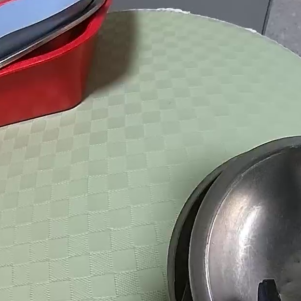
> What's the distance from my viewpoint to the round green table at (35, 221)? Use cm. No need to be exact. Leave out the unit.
24
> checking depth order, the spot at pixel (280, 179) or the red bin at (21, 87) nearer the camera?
spot at pixel (280, 179)
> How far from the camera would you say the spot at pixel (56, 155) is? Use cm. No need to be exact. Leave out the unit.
28
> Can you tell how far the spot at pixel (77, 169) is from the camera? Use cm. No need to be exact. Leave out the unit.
27
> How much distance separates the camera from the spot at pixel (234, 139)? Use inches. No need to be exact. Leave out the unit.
11
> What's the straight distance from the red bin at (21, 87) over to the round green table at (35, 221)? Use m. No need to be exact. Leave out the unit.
0.12
